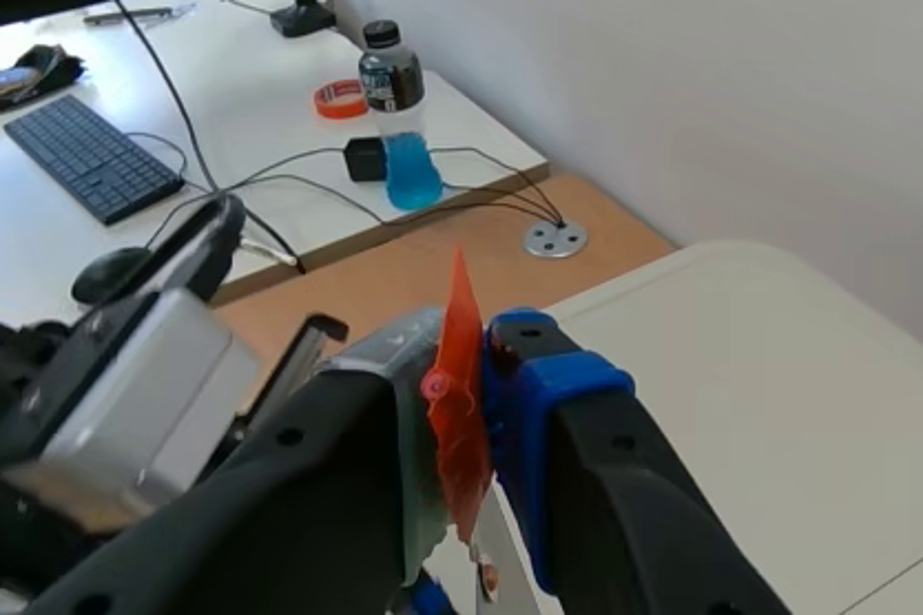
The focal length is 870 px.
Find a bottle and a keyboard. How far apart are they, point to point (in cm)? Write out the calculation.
Bottle: at (392, 85), depth ≈ 96.5 cm
Keyboard: at (98, 162), depth ≈ 118.7 cm
Offset across the image ≈ 45.5 cm
Depth offset = 118.7 - 96.5 = 22.2 cm
Straight-line distance = √(offset across the image² + depth offset²) = √(45.5² + 22.2²) = 50.6 cm
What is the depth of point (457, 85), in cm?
135.3
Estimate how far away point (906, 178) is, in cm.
67.3
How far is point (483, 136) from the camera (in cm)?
119.3
